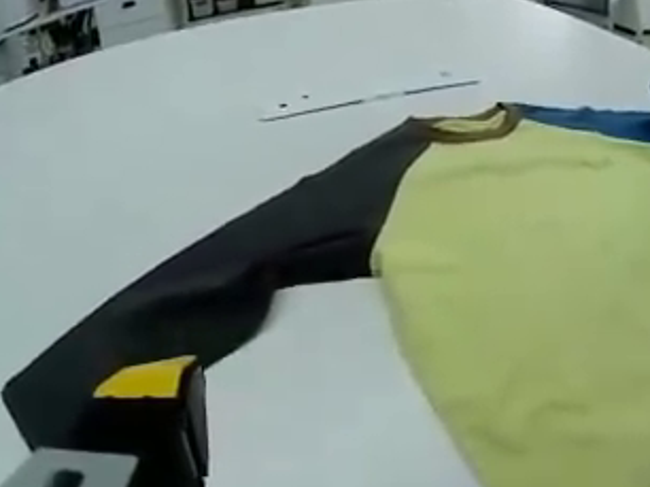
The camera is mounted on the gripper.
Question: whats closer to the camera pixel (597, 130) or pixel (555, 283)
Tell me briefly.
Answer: Pixel (555, 283) is nearer.

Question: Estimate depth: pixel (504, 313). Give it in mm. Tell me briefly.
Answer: Around 266 mm.

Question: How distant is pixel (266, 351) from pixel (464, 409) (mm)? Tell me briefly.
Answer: About 124 mm, straight-line.

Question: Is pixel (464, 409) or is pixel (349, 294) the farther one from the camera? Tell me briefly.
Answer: The more distant is pixel (349, 294).

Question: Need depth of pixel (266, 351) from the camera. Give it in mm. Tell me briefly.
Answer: The camera is 279 mm from pixel (266, 351).

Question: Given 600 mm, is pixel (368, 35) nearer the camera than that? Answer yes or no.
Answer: no

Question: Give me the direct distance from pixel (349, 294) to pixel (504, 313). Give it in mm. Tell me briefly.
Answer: My estimate is 104 mm.

